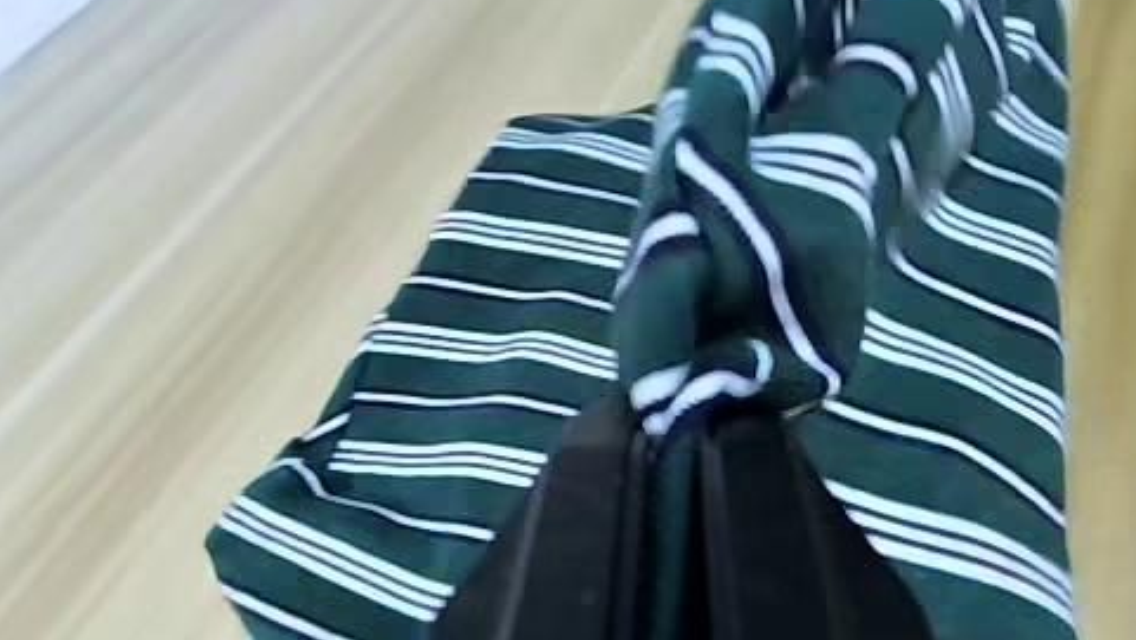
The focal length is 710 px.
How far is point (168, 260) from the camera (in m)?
0.332
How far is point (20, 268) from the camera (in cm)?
37.3
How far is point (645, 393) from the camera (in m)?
0.080
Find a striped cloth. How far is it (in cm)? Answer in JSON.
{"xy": [818, 234], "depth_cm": 9.2}
